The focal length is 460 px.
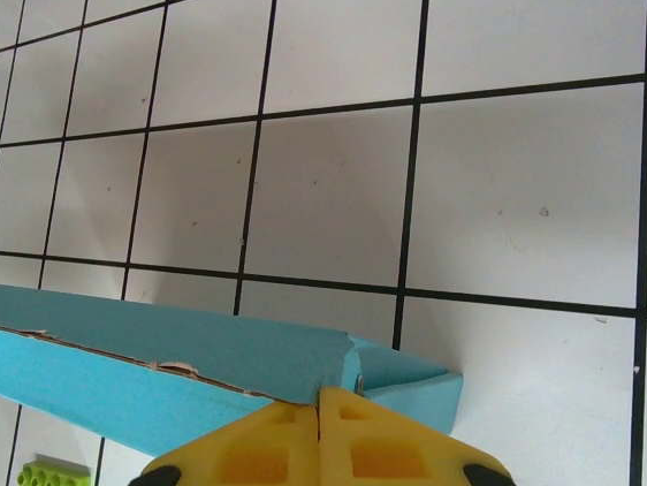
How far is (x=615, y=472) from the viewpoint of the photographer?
18.1 centimetres

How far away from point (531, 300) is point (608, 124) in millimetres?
83

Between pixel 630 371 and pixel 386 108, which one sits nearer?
pixel 630 371

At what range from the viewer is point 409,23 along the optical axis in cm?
25.0

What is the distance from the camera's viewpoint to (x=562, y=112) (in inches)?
8.27

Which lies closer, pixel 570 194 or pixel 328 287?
pixel 570 194

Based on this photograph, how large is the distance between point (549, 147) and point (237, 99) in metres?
0.188

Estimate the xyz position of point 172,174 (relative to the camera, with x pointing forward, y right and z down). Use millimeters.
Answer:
(312, -105, -47)

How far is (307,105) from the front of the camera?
271 millimetres

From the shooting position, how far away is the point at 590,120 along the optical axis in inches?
8.05

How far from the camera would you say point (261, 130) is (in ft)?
0.930

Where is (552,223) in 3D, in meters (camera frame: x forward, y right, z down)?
(0.205, 0.102, -0.008)

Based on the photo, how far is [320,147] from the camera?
0.863 feet

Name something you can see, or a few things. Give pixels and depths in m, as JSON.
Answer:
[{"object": "box", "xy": [172, 363], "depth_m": 0.111}]

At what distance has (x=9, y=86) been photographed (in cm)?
42.5

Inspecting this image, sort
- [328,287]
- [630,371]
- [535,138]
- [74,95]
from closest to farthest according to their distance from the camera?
[630,371] < [535,138] < [328,287] < [74,95]

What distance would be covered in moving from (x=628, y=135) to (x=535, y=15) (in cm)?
7.3

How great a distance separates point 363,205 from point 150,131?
180 millimetres
